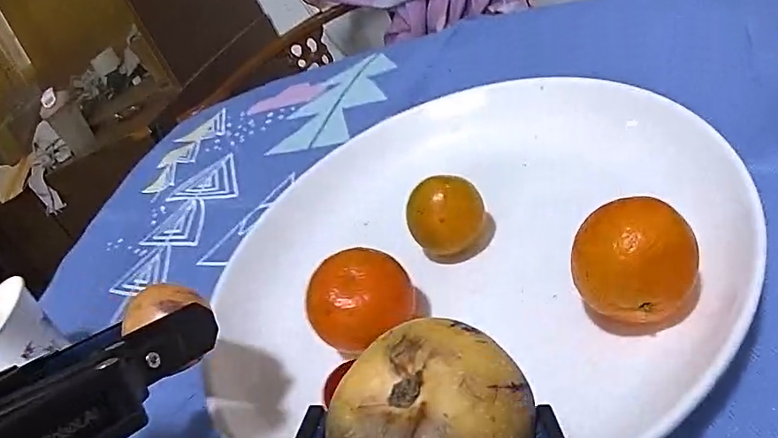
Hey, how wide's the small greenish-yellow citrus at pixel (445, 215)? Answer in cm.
I'd put it at 3.6 centimeters.
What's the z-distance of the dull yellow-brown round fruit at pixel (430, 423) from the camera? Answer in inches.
Roughly 4.0 inches.
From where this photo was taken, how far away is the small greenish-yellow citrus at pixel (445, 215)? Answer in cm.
I'd say 24.6 centimeters.
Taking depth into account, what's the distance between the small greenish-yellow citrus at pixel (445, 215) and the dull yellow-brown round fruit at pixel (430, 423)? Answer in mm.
Approximately 156 millimeters.
